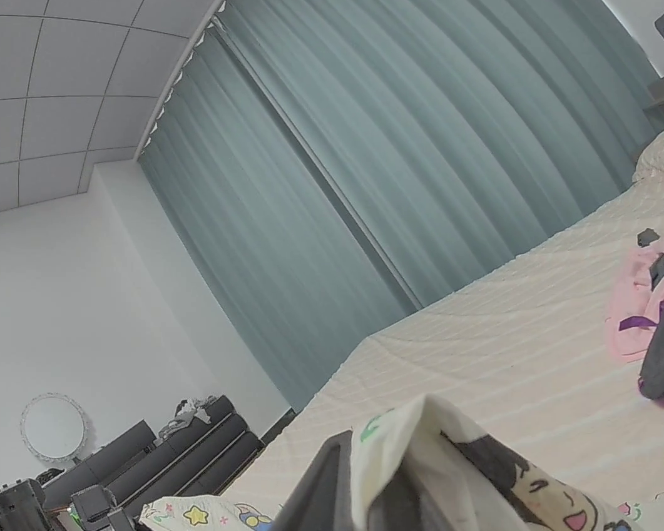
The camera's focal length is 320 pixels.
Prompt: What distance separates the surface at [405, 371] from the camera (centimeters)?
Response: 95.5 cm

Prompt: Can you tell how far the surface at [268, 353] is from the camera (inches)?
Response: 103.4 in

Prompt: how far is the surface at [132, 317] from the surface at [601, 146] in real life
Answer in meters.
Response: 3.444 m

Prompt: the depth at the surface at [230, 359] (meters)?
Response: 2.599 m

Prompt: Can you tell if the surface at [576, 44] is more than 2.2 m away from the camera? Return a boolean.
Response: false

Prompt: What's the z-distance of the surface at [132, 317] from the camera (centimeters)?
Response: 255.4 cm

